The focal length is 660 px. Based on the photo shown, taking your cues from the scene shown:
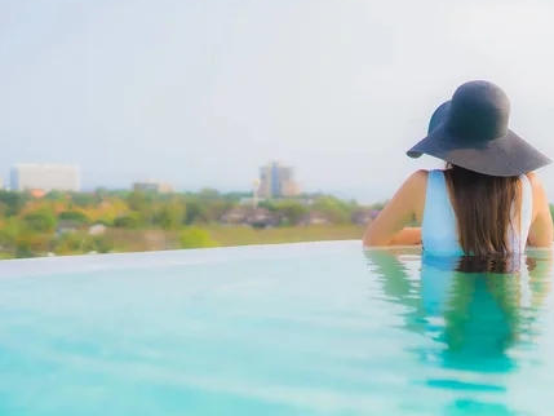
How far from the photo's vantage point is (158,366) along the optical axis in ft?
4.81

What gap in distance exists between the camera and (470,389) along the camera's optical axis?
4.06 ft

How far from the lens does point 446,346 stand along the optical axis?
1.54 m

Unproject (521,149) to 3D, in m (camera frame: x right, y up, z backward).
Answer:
(0.91, 0.22, -2.43)

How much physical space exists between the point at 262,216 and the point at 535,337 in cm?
4740

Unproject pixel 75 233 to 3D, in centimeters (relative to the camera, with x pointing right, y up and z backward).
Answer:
(-1503, -188, -5027)

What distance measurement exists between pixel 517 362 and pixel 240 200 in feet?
161

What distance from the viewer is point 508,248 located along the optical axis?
8.23 feet

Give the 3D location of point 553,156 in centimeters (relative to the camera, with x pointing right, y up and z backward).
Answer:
(105, 19, -248)

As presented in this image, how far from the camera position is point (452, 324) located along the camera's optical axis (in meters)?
1.74

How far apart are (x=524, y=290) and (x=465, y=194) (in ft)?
1.38

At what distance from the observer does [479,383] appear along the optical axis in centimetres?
128

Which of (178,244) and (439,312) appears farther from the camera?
(178,244)

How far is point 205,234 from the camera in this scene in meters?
52.3

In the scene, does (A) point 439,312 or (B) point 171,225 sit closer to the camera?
(A) point 439,312

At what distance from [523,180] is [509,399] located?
1424 millimetres

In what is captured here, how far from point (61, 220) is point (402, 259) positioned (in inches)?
2029

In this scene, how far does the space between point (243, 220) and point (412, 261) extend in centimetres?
4726

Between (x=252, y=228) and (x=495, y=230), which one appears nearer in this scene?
(x=495, y=230)

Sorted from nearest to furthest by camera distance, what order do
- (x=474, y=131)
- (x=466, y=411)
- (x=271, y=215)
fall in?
(x=466, y=411) → (x=474, y=131) → (x=271, y=215)

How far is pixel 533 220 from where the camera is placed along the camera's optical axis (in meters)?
2.77

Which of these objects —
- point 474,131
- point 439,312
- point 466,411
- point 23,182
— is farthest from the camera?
point 23,182

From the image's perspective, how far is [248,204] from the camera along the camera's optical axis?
164ft
